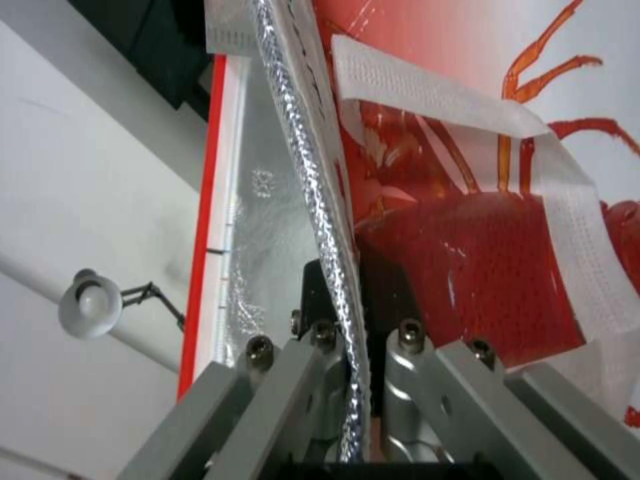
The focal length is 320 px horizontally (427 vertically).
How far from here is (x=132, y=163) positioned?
83.0 cm

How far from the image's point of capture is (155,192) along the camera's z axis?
871 mm

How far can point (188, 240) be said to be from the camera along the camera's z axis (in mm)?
973

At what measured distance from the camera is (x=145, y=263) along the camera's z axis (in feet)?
3.446

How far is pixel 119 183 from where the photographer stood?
87.1 centimetres

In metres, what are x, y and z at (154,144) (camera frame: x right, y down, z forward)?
(-0.428, -0.187, 0.839)

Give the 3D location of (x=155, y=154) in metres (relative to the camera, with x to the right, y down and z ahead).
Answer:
(-0.419, -0.165, 0.828)

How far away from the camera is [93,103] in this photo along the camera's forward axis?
0.766m

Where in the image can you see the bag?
(467,253)

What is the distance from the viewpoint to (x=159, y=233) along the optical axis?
0.963 m

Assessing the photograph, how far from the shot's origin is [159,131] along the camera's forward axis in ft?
2.824
